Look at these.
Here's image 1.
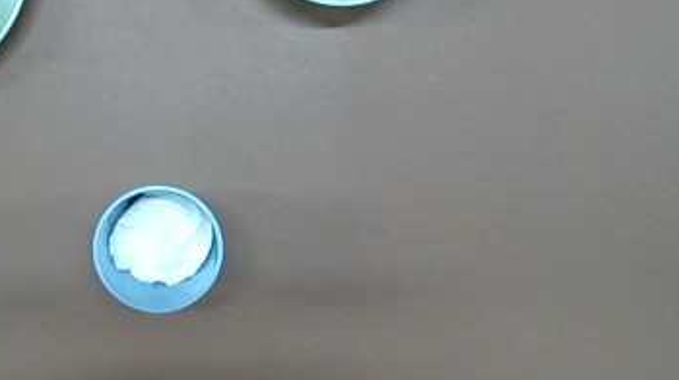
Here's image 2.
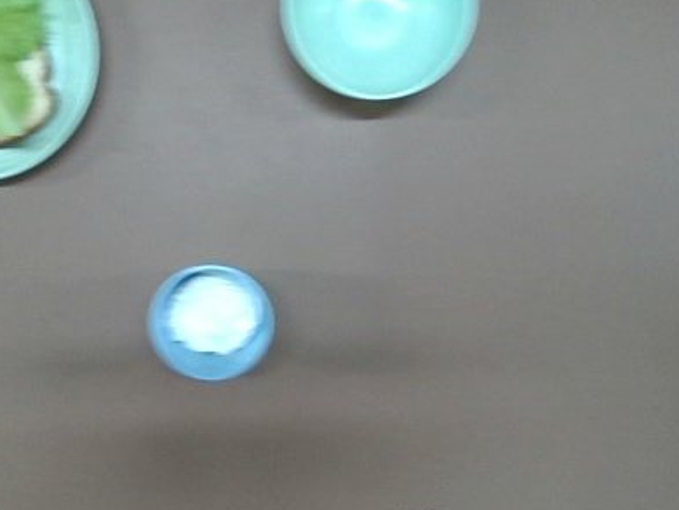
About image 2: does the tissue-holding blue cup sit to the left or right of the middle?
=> left
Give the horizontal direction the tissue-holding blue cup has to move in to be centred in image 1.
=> right
